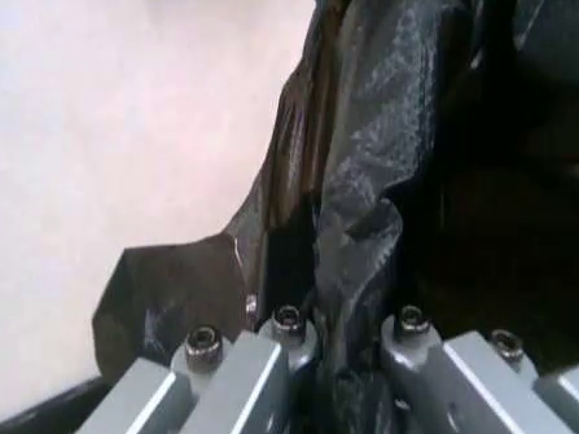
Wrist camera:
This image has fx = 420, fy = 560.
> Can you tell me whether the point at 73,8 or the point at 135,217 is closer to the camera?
The point at 73,8 sits closer.
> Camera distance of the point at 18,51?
I'd say 13.3 in.
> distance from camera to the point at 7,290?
16.2 in.
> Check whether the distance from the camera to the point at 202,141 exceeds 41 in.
no
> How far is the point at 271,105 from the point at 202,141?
I'd say 3.0 in.
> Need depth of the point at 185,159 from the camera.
It's 17.0 in away.
